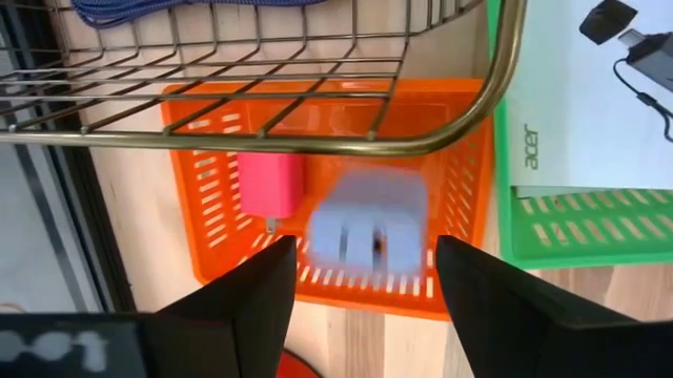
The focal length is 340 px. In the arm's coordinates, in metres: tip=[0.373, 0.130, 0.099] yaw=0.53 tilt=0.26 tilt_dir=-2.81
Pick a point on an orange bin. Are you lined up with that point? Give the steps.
Orange bin: pixel (463, 189)
Spot straight below the gripper: (399, 176)
Error right in the image ≈ 0.033 m
Error up in the image ≈ 0.003 m
Image right, in the arm's axes = (cos(yaw), sin(yaw)) = (cos(0.53), sin(0.53)) = (0.863, 0.506)
Image up, in the arm's axes = (-sin(yaw), cos(yaw)) = (-0.506, 0.863)
Move = error right × image right + error up × image up = 0.033 × (0.863, 0.506) + 0.003 × (-0.506, 0.863) = (0.027, 0.019) m
New position = tip + move = (0.373, 0.130) + (0.027, 0.019) = (0.400, 0.149) m
Distance to move = √(0.027² + 0.019²) = 0.033 m
Lined up (within 0.02 m)? 0.033 ≥ 0.02, so no
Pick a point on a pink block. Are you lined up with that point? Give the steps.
Pink block: pixel (270, 186)
Spot straight below the gripper: (399, 176)
Error right in the image ≈ -0.068 m
Error up in the image ≈ -0.002 m
Image right, in the arm's axes = (cos(yaw), sin(yaw)) = (cos(0.53), sin(0.53)) = (0.863, 0.506)
Image up, in the arm's axes = (-sin(yaw), cos(yaw)) = (-0.506, 0.863)
Move = error right × image right + error up × image up = -0.068 × (0.863, 0.506) + (-0.002) × (-0.506, 0.863) = (-0.058, -0.036) m
New position = tip + move = (0.373, 0.130) + (-0.058, -0.036) = (0.315, 0.094) m
Distance to move = √((-0.058)² + (-0.036)²) = 0.068 m
Lined up (within 0.02 m)? 0.068 ≥ 0.02, so no
